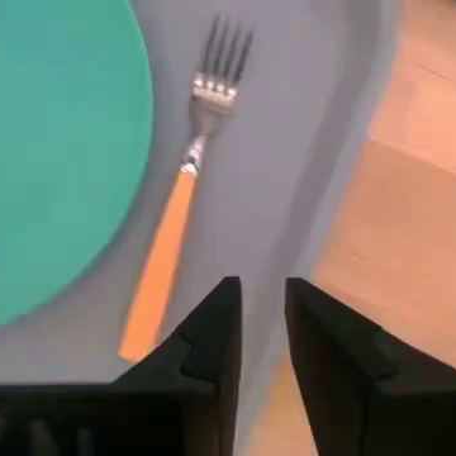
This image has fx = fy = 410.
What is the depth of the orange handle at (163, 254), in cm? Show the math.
Physical size ≈ 11.1 cm
Edges: (133, 360), (187, 172)
Apparent size = √((187 - 133)² + (360 - 172)²) = 196 px
Distance = focal length × physical size / apparent size = 410 × 11.1 / 196 = 23.2 cm
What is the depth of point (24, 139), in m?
0.231
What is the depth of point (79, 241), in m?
0.227
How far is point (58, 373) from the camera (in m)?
0.241
